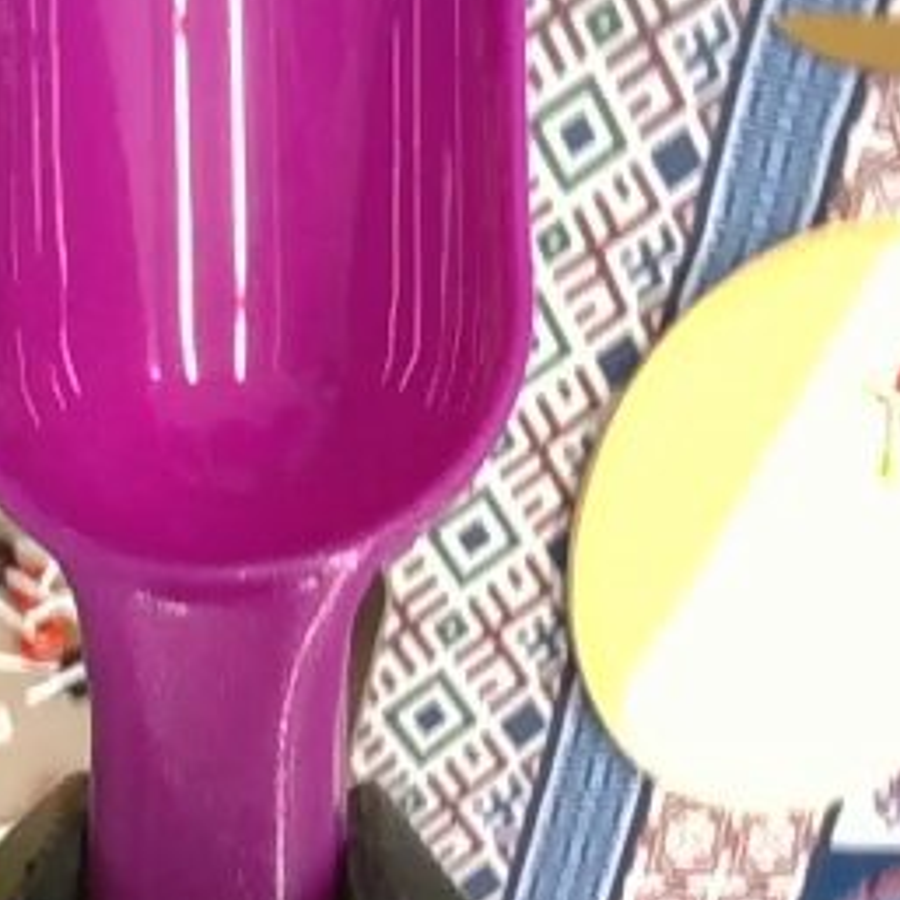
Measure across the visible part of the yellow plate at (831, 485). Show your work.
Actual size ≈ 20.4 cm
Opposite edges: (753, 806), (899, 222)
Size in the image = √((899 − 753)² + (806 − 222)²) = 602 px
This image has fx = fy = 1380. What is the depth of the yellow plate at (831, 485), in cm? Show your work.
Distance from the camera = focal length × actual size / size in the image = 1380 × 20.4 / 602 = 46.8 cm
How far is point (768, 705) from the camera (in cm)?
48.7
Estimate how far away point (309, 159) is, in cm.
13.8
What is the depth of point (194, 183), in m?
0.135
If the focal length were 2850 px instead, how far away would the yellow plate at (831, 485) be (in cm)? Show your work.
Distance from the camera = focal length × actual size / size in the image = 2850 × 20.4 / 602 = 96.6 cm
